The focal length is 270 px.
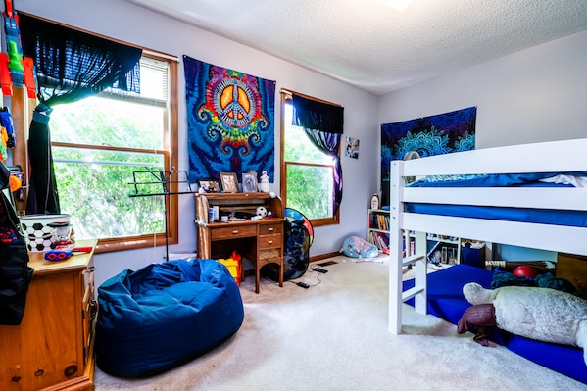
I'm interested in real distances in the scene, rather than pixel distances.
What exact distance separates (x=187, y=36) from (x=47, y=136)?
1.48 m

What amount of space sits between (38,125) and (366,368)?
266cm

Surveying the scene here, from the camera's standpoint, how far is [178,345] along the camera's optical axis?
1.45 m

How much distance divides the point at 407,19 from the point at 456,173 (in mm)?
1723

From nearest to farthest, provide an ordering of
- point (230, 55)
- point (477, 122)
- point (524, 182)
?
point (524, 182), point (230, 55), point (477, 122)

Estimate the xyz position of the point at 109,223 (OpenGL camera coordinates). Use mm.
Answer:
(-1574, -242, -2262)

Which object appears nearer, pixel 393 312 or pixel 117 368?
pixel 117 368

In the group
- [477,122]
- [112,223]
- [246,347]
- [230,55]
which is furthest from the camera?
[477,122]

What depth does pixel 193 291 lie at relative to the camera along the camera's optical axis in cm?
173

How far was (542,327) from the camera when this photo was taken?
1.51m

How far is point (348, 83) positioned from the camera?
395 centimetres

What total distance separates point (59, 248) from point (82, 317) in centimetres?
41

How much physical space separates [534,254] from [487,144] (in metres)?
1.34

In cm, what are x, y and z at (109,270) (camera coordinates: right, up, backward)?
(-155, -63, -222)

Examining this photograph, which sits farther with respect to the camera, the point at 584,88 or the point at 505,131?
the point at 505,131

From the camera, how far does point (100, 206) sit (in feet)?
7.30

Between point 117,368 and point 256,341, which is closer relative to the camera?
point 117,368

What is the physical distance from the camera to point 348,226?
4.08 m

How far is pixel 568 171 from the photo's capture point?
1.15 metres

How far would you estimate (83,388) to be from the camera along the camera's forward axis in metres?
1.23

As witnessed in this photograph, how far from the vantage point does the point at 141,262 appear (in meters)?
2.37

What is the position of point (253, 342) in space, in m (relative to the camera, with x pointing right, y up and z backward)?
(-0.26, -0.95, -1.72)

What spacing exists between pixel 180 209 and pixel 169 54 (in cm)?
143
